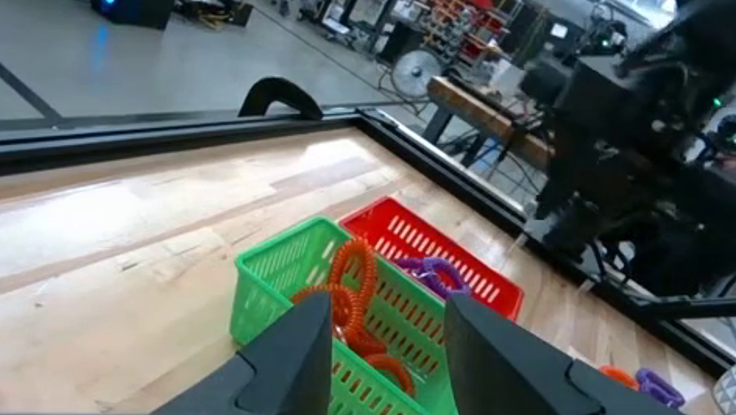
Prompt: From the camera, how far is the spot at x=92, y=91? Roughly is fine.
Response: 2.17 m

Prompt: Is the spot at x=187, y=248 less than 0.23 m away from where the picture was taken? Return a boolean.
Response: false

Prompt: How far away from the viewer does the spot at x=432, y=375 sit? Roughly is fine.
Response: 0.35 m

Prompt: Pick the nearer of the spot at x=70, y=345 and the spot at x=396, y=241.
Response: the spot at x=70, y=345

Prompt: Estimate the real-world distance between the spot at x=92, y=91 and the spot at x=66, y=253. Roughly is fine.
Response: 2.19 m

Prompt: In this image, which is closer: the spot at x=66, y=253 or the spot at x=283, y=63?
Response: the spot at x=66, y=253

